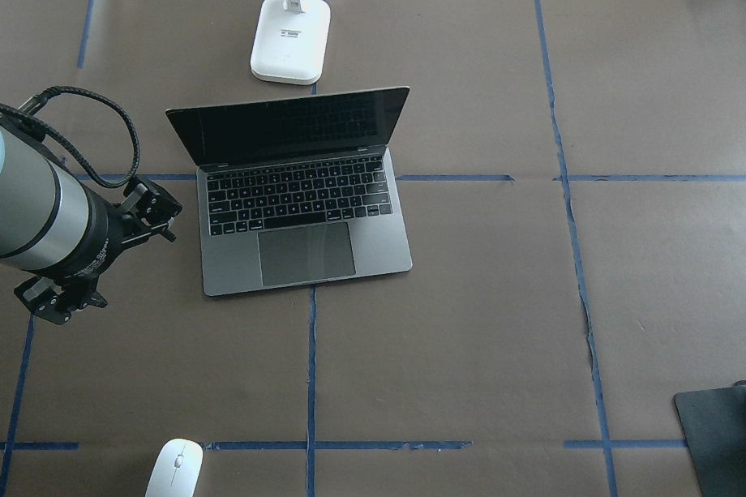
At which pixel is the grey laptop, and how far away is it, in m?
(248, 158), 0.895 m
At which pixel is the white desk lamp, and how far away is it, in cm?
(289, 43), 96.6 cm
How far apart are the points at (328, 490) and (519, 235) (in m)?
0.462
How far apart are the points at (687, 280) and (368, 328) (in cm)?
48.0
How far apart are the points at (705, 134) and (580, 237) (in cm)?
30.1
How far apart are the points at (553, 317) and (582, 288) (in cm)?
6.5
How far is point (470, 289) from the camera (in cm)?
83.2
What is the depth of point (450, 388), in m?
0.787
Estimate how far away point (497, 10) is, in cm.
102.3
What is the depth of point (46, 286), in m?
0.465
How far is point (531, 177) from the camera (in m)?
0.899
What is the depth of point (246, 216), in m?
0.862
